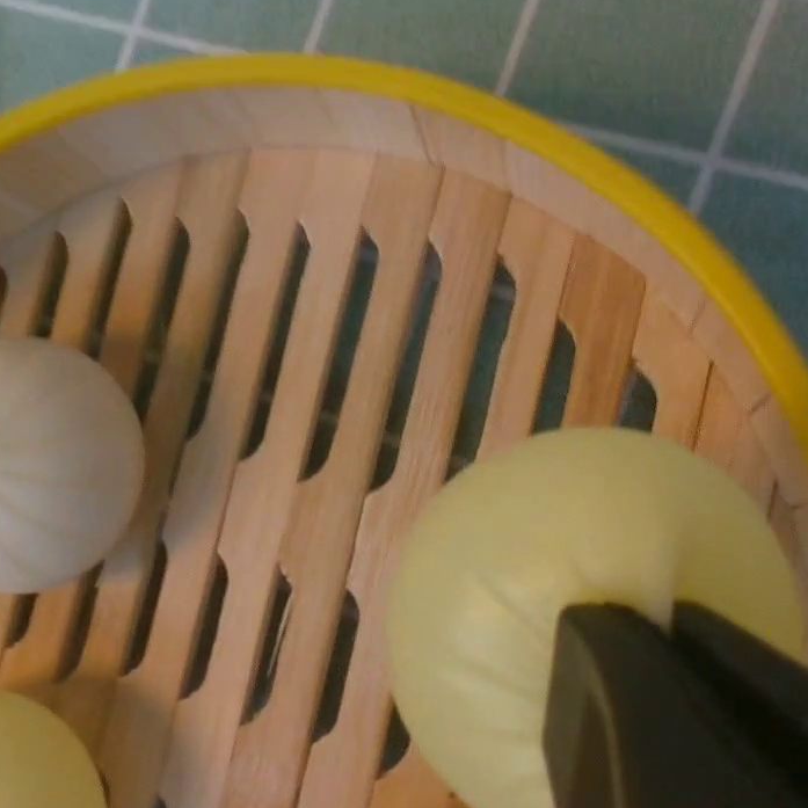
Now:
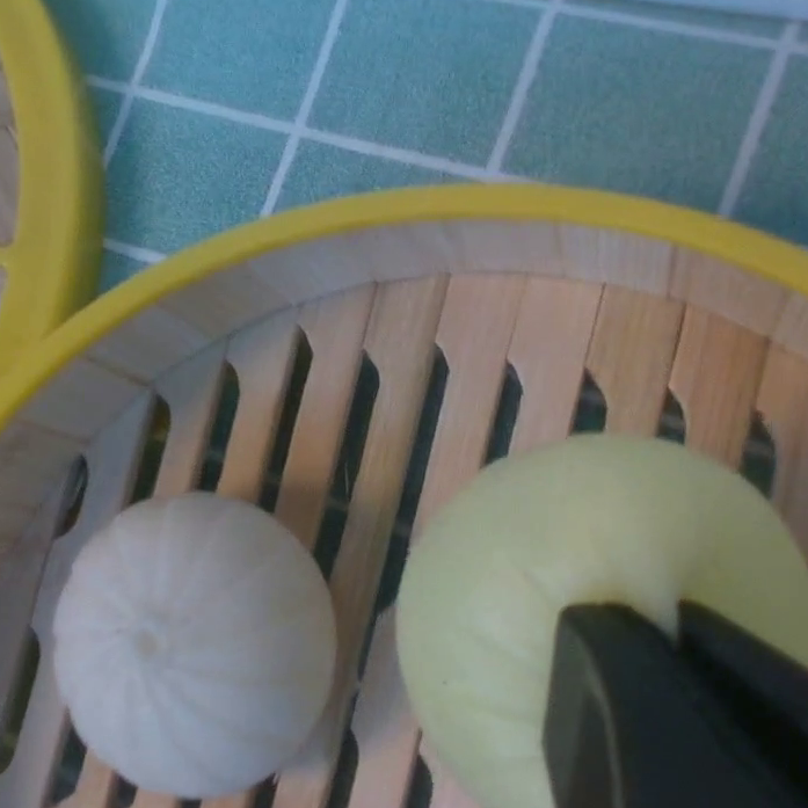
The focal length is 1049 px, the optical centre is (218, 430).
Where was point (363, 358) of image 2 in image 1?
[177, 225]
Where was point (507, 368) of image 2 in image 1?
[298, 228]
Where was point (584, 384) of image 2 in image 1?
[366, 243]
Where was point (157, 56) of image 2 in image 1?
out of view
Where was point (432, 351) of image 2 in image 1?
[236, 216]
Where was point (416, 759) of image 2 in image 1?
[221, 577]
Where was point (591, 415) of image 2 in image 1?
[372, 270]
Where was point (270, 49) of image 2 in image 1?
out of view
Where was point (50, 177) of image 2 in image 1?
out of view
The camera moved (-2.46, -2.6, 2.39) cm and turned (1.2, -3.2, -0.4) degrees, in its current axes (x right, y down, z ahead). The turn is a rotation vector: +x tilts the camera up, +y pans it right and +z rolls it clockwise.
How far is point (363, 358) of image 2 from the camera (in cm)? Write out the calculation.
Same point in image 1: (177, 225)
Lens distortion: small
Without the rotation = (177, 225) rotated by (-1.2, 3.2, 0.4) degrees = (237, 248)
Parallax in x = 237 - 363 = -126 px
Pixels from centre = 237 - 218 = 19 px
Depth = (focal length * move right - pixels from centre * move ahead) / parallax = (1049 * (-2.46) - 19 * 2.39) / (-126) = (-2580.54 - 45.41) / (-126) = -2625.95 / (-126) = 20.8 cm
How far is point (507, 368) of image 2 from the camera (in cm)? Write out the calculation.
Same point in image 1: (298, 228)
Lens distortion: small
Without the rotation = (298, 228) rotated by (-1.2, 3.2, 0.4) degrees = (358, 250)
Parallax in x = 358 - 507 = -149 px
Pixels from centre = 358 - 218 = 140 px
Depth = (focal length * move right - pixels from centre * move ahead) / parallax = (1049 * (-2.46) - 140 * 2.39) / (-149) = (-2580.54 - 334.6) / (-149) = -2915.14 / (-149) = 19.6 cm
